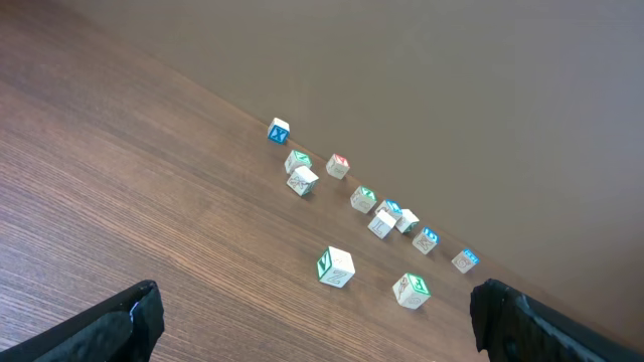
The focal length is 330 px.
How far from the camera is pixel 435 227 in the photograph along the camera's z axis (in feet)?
2.233

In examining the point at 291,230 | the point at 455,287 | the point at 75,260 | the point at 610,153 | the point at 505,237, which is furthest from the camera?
the point at 505,237

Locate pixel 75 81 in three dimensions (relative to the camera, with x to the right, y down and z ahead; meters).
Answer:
(-0.311, -0.125, 0.405)

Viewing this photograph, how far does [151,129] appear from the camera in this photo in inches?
16.34

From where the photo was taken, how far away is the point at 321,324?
0.319 metres

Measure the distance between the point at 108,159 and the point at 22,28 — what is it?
0.273 m

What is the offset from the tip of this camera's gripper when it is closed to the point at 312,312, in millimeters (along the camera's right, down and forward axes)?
(-10, 96, 229)

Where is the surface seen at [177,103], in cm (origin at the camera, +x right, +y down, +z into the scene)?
(-22.6, -12.2, 50.3)

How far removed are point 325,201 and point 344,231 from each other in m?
0.063

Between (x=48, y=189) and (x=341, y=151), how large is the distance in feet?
1.498

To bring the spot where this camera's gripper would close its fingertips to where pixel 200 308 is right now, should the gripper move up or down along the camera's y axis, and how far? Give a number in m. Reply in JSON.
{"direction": "down", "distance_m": 0.069}

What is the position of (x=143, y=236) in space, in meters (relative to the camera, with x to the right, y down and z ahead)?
(-0.159, 0.048, 0.286)

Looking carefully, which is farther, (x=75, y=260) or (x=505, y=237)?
(x=505, y=237)

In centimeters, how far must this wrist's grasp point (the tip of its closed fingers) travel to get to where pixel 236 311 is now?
21.3

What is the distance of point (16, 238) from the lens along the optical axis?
229 mm

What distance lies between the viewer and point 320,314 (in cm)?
32.9

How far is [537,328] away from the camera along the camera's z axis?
0.230 feet

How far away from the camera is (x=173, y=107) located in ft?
1.599

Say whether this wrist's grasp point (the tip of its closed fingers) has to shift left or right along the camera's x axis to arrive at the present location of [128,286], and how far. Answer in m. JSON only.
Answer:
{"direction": "left", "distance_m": 0.147}

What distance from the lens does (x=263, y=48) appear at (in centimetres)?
56.4

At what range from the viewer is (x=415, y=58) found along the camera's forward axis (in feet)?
1.791

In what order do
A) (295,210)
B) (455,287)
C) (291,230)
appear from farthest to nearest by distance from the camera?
(455,287)
(295,210)
(291,230)

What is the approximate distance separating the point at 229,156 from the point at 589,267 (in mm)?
780

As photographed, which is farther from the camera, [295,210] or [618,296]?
[618,296]

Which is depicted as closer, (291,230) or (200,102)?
(291,230)

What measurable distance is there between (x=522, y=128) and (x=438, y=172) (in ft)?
0.536

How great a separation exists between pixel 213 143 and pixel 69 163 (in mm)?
189
